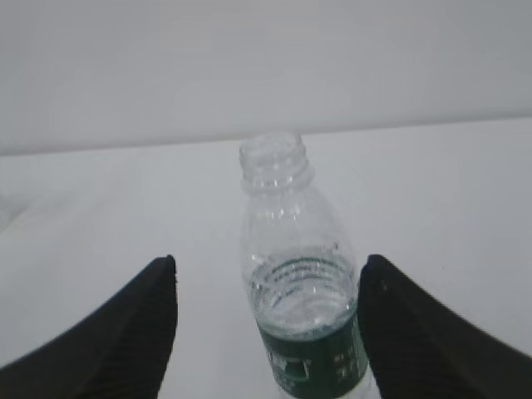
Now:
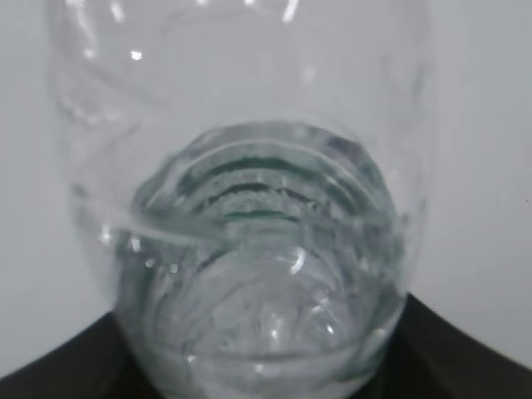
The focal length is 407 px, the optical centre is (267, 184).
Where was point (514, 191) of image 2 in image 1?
[435, 250]
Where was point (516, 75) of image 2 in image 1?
[436, 184]
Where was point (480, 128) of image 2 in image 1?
[416, 216]
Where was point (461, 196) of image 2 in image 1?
[407, 254]
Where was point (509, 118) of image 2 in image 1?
[432, 209]
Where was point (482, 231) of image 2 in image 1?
[418, 272]
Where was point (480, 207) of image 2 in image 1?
[417, 259]
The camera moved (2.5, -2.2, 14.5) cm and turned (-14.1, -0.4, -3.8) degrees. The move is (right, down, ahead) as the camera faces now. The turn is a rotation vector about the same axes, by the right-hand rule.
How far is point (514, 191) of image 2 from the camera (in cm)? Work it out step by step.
Same point in image 1: (435, 250)
Lens distortion: small
With the camera's turn undone = (435, 250) rotated by (14.1, 0.4, 3.8) degrees = (435, 160)
Shift in x = 435 - 514 = -79 px
Pixels from centre = 435 - 267 = 168 px
Depth = (focal length * move right - pixels from centre * move ahead) / shift = (407 * 2.5 - 168 * 14.5) / (-79) = (1017.5 - 2436) / (-79) = -1418.5 / (-79) = 18.0 cm
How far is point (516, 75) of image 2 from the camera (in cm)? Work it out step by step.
Same point in image 1: (436, 184)
Lens distortion: small
With the camera's turn undone = (436, 184) rotated by (14.1, 0.4, 3.8) degrees = (447, 94)
Shift in x = 447 - 516 = -69 px
Pixels from centre = 447 - 267 = 180 px
Depth = (focal length * move right - pixels from centre * move ahead) / shift = (407 * 2.5 - 180 * 14.5) / (-69) = (1017.5 - 2610) / (-69) = -1592.5 / (-69) = 23.1 cm
